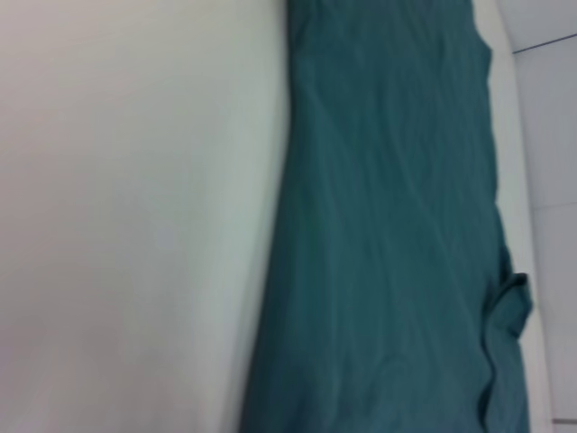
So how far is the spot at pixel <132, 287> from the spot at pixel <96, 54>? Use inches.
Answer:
2.8
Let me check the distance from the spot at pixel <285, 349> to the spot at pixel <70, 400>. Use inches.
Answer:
3.8
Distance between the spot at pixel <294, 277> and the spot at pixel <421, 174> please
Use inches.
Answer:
9.4
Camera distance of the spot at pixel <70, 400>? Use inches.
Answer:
5.6
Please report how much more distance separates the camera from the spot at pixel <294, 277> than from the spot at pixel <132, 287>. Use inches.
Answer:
2.8
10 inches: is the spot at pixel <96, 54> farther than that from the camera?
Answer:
nope
